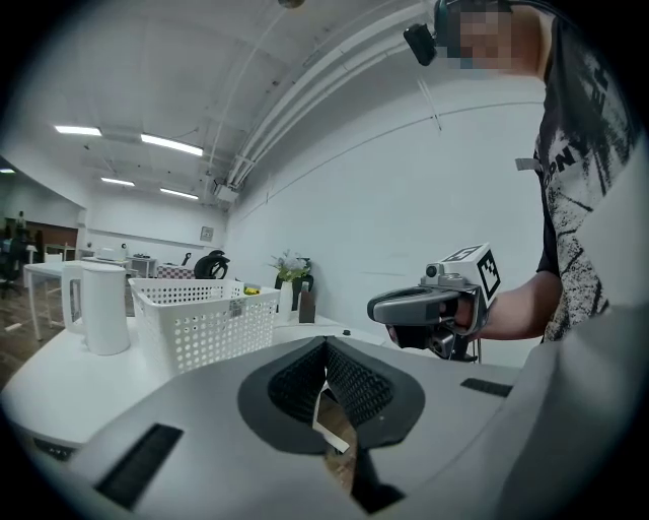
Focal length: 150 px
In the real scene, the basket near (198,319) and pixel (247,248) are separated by 308.1 cm, point to point.
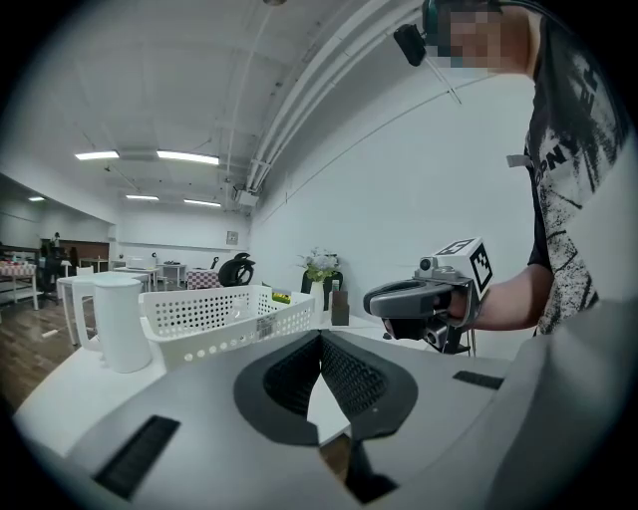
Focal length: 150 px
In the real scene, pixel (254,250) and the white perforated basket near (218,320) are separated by 486.1 cm, point to point.
